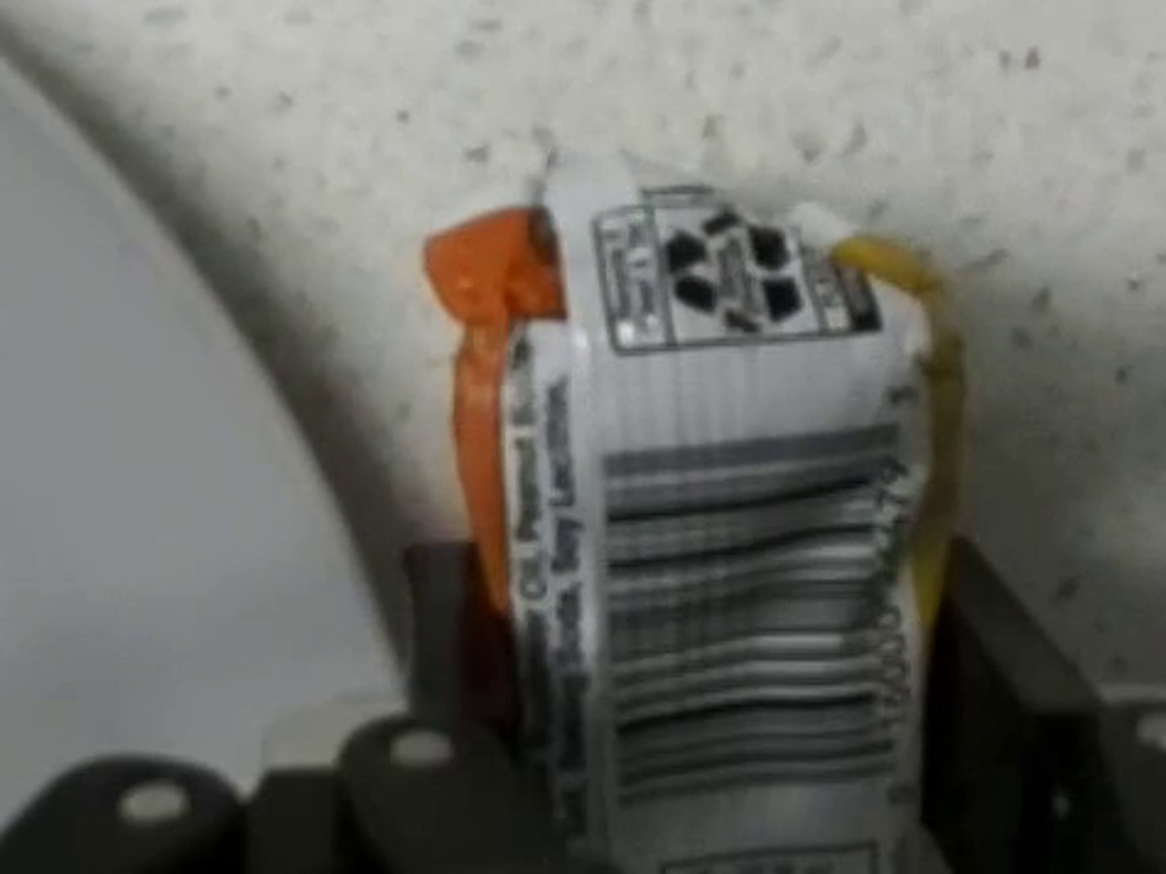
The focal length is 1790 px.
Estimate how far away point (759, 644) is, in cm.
15.1
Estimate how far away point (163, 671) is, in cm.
19.1
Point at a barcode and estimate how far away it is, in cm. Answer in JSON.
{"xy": [749, 524], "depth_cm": 14.7}
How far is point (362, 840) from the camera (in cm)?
11.8
